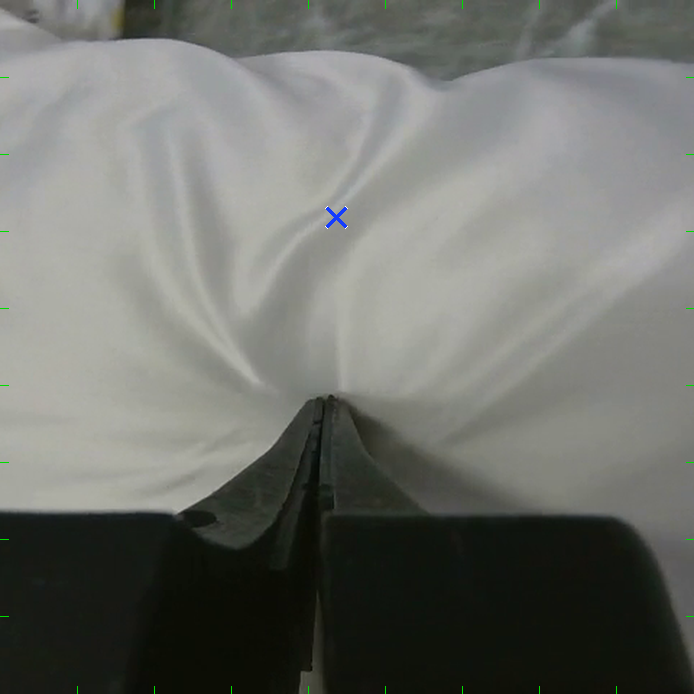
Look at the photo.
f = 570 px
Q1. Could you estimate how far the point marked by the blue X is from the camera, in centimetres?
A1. 16.4

